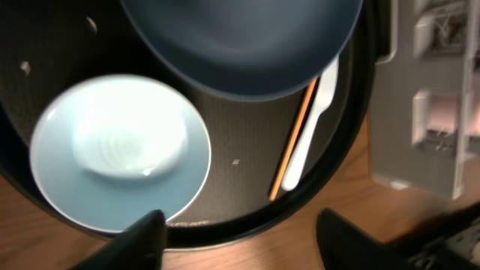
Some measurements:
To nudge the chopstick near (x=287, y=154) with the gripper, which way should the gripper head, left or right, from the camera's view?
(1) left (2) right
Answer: (2)
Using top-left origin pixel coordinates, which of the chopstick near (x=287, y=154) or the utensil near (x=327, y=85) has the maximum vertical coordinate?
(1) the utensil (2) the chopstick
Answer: (2)
